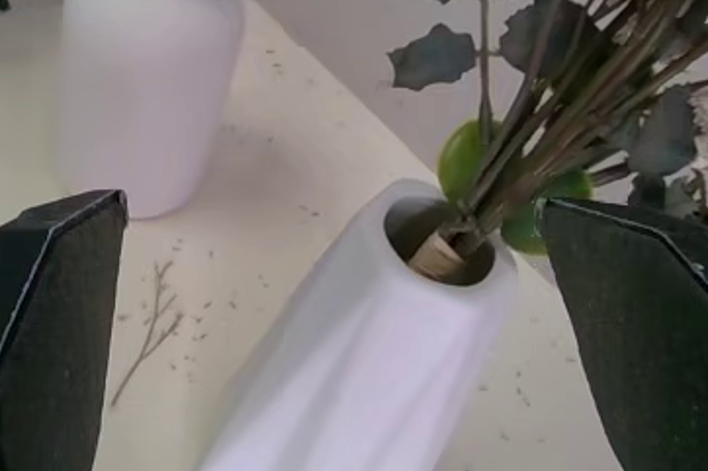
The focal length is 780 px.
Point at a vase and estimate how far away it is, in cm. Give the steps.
Location: (353, 385)
Endpoints: (267, 333), (455, 426)
Apparent span = √((455 − 267)² + (426 − 333)²) = 210 px
Actual span ≈ 6.0 cm
Distance from the camera = focal length × actual span ÷ apparent span = 780 × 6.0 ÷ 210 = 22.3 cm
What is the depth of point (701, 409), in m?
0.070
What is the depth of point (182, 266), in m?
0.353
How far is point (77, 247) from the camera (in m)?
0.083
